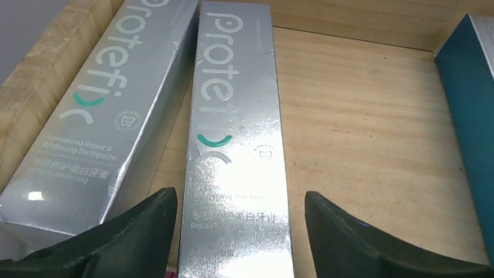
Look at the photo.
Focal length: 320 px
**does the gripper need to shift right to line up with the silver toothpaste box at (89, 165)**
nope

